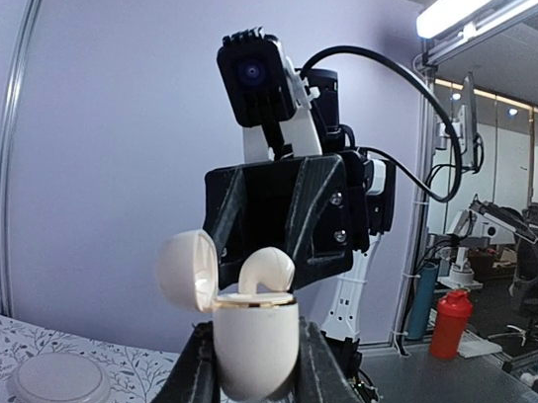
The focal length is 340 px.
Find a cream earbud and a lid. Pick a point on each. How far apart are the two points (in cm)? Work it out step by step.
Cream earbud: pixel (268, 267), depth ~ 11.3 cm
Lid: pixel (50, 380), depth ~ 42.1 cm
Offset across the image ~ 48.3 cm
Depth offset = 42.1 - 11.3 = 30.8 cm
Straight-line distance = sqrt(offset across the image**2 + depth offset**2) = sqrt(48.3**2 + 30.8**2) = 57.3 cm
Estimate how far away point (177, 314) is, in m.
0.714
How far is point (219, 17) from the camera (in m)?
0.738
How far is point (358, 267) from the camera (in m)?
0.513
